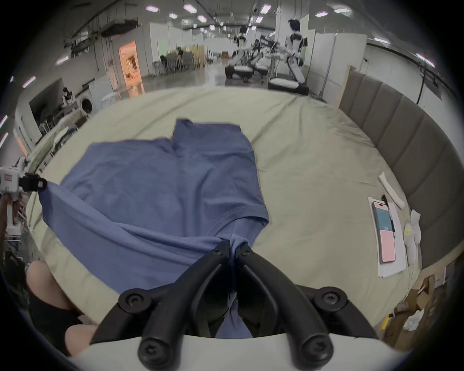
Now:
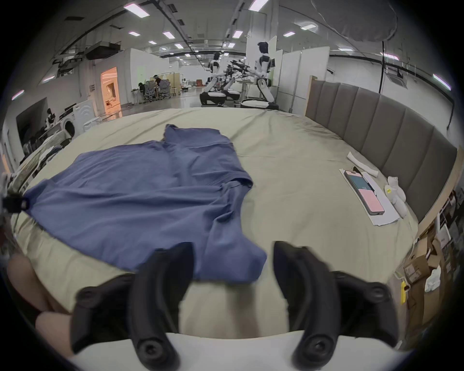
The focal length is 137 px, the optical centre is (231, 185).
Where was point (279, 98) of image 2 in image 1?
[310, 78]
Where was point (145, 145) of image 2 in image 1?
[154, 144]
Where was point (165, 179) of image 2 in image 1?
[171, 201]
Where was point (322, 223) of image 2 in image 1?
[329, 276]
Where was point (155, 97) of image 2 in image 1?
[178, 69]
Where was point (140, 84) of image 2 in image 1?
[161, 56]
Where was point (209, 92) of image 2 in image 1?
[235, 66]
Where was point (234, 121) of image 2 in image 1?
[259, 110]
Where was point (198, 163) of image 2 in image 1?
[209, 182]
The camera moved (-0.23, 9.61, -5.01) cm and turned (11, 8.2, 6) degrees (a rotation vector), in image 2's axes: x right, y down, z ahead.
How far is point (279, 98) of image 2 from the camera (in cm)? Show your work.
In image 1: (310, 78)
Lens distortion: too large to triangulate
Depth ≈ 339.0 cm
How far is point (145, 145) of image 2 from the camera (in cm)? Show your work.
In image 1: (154, 144)
Lens distortion: too large to triangulate
Depth ≈ 36.2 cm
